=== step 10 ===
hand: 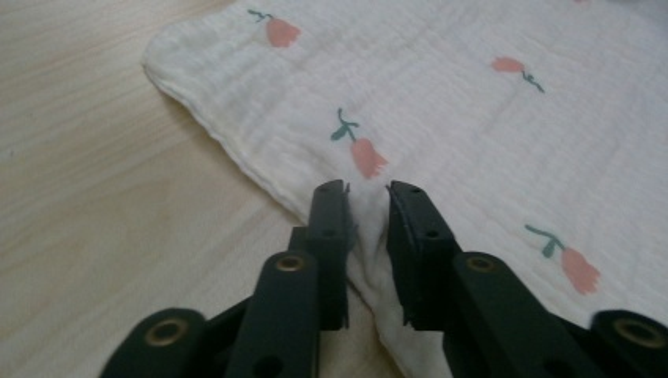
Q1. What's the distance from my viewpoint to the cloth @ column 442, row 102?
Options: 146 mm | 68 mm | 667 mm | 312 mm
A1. 146 mm

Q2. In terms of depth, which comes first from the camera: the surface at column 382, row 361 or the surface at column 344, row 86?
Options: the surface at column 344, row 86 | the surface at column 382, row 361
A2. the surface at column 382, row 361

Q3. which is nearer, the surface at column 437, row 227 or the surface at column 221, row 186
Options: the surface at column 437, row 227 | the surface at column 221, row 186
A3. the surface at column 437, row 227

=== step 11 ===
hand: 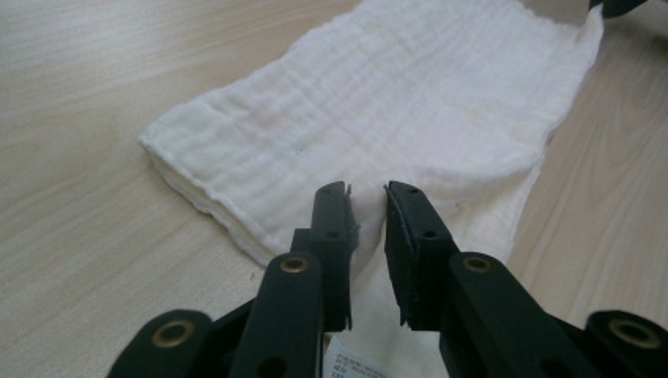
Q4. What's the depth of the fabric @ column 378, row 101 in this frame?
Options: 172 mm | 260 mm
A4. 172 mm

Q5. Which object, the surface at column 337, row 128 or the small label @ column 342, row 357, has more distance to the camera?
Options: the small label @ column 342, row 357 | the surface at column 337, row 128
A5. the surface at column 337, row 128

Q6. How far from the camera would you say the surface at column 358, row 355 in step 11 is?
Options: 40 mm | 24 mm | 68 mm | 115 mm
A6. 115 mm

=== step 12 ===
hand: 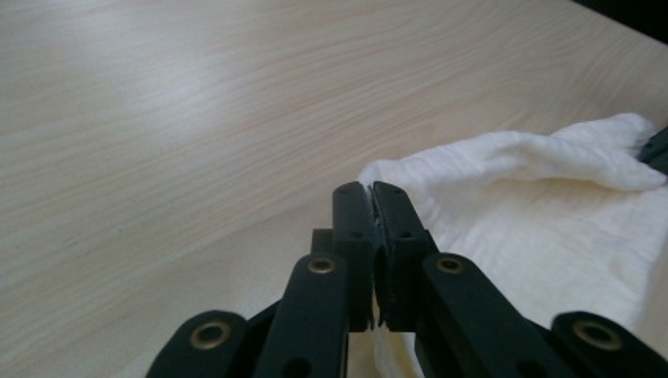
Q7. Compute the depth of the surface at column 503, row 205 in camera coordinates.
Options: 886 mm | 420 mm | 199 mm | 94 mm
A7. 199 mm

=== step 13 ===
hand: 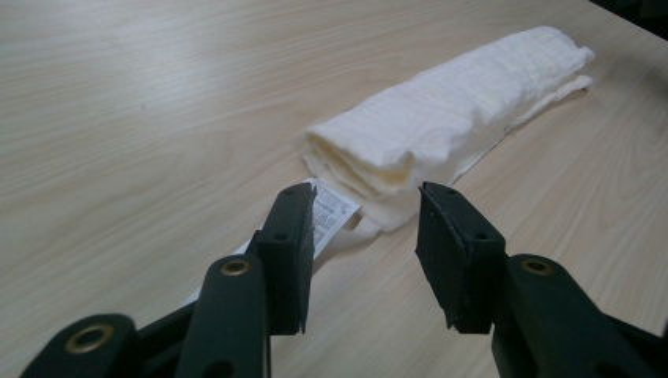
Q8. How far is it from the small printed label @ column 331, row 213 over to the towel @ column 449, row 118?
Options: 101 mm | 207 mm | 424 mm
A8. 101 mm

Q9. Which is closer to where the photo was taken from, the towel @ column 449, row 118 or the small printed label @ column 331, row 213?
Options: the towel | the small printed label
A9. the small printed label

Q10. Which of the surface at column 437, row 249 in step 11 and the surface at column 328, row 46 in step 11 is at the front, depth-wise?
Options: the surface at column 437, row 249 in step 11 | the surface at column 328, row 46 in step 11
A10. the surface at column 437, row 249 in step 11

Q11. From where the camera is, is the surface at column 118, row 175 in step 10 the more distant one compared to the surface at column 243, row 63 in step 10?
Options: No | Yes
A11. No

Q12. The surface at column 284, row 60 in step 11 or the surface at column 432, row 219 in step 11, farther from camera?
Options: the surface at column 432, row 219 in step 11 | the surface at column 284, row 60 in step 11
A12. the surface at column 284, row 60 in step 11

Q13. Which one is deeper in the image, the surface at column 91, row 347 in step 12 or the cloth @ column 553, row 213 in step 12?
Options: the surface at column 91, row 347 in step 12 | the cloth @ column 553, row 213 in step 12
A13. the cloth @ column 553, row 213 in step 12

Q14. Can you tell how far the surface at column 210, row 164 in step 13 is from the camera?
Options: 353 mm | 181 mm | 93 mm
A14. 181 mm

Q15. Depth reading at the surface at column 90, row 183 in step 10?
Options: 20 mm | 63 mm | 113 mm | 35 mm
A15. 113 mm

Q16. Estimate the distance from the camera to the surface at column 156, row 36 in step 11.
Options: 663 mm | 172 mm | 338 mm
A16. 172 mm

